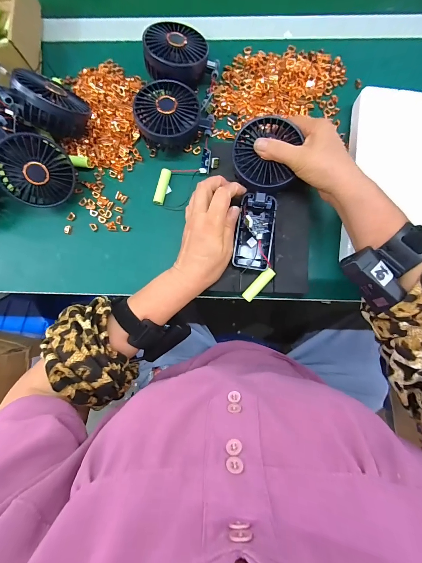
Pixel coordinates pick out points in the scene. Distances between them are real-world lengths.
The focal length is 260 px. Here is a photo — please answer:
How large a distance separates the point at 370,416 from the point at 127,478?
7.83 inches

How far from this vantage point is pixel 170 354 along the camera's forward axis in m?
0.52

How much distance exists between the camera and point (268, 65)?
0.38m

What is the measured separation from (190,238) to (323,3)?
3.268ft

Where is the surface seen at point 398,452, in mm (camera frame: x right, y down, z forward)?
(134, 122, 184)

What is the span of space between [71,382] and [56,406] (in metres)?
0.03

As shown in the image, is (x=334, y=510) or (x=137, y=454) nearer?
(x=334, y=510)

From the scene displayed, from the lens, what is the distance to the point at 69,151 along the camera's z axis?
0.37m

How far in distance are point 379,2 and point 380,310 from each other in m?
1.04

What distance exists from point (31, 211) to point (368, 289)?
44.9 centimetres

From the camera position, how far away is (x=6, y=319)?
1.921ft

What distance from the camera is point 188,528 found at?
0.504 ft

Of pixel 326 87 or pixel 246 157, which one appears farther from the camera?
pixel 326 87

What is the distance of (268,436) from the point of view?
20.6 cm

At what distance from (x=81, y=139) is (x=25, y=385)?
33.1 cm

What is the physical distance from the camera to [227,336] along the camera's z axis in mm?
1054

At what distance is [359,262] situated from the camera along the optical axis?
247 millimetres

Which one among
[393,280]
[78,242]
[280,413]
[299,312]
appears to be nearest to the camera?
[280,413]

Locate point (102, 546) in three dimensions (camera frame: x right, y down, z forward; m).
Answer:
(-0.061, 0.149, 0.145)

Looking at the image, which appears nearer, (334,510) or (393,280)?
(334,510)

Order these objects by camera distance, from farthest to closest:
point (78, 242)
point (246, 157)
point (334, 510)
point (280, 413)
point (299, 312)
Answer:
point (299, 312), point (78, 242), point (246, 157), point (280, 413), point (334, 510)

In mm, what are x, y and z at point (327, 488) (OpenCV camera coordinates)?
(77, 137, 170)

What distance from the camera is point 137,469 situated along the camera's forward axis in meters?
0.18
